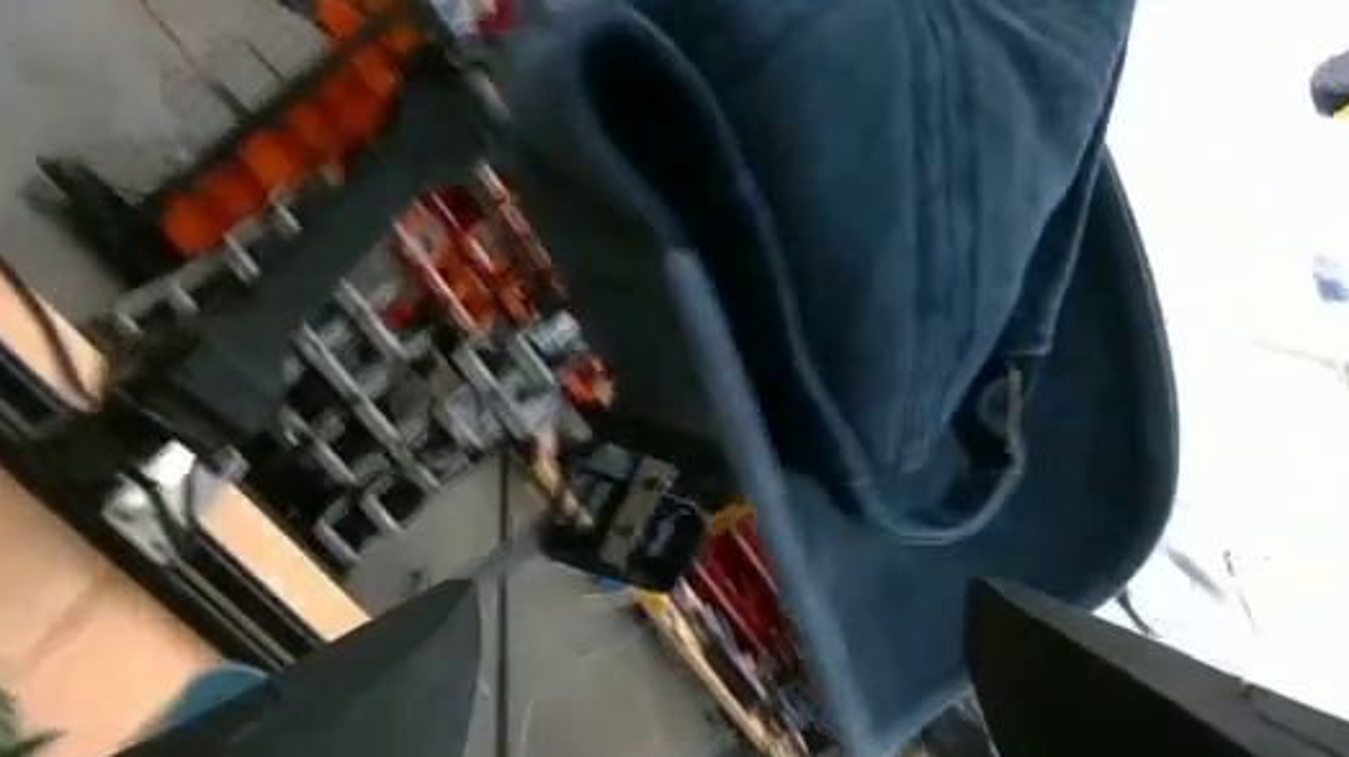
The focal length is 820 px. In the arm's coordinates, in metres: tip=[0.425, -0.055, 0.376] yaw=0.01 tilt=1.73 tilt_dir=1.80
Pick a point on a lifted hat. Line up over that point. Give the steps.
Lifted hat: at (917, 284)
Where the gripper would land: below the picture
Offset right in the picture ≈ -0.012 m
Offset up in the picture ≈ 0.056 m
Picture right, in the arm's axes = (cos(yaw), sin(yaw)) = (cos(0.01), sin(0.01)) = (1.000, 0.010)
Picture up, in the arm's axes = (-sin(yaw), cos(yaw)) = (-0.010, 1.000)
Move = offset right × picture right + offset up × picture up = -0.012 × (1.000, 0.010) + 0.056 × (-0.010, 1.000) = (-0.013, 0.056) m
New position = tip + move = (0.425, -0.055) + (-0.013, 0.056) = (0.412, 0.001) m
Length of the move = √((-0.013)² + 0.056²) = 0.057 m
Already lined up (within 0.02 m)? 0.057 ≥ 0.02, so no
